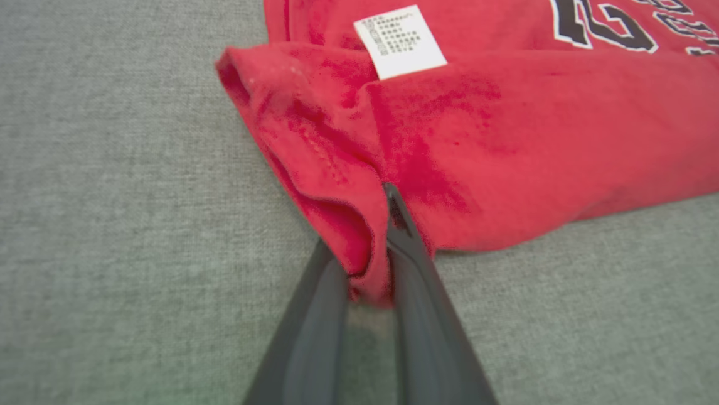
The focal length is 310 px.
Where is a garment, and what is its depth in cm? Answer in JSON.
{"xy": [585, 115], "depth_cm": 10.7}
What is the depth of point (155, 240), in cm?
8.1
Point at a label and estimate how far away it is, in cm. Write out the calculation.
Pixel: (395, 34)
Edges: (368, 51), (431, 34)
Apparent size = sqrt((431 - 368)^2 + (51 - 34)^2) = 65 px
Actual size ≈ 2.4 cm
Distance from the camera = focal length * actual size / apparent size = 310 * 2.4 / 65 = 11.4 cm
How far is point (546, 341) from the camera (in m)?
0.085
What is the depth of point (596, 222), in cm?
10.4
